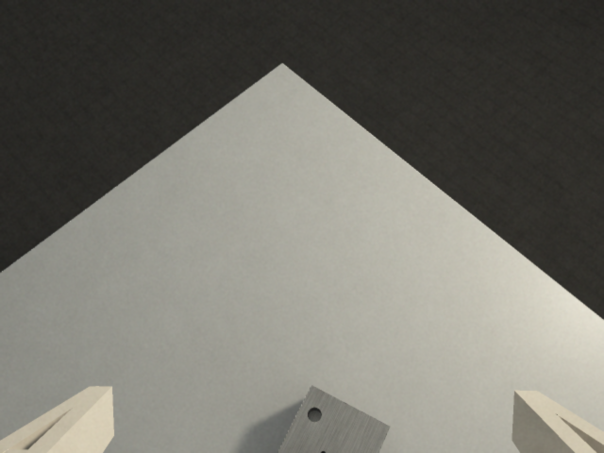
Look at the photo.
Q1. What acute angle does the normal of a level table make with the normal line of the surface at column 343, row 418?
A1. 0 degrees

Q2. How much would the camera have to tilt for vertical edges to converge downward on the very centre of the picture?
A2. 26 degrees

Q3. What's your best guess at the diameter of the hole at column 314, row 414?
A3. 1cm

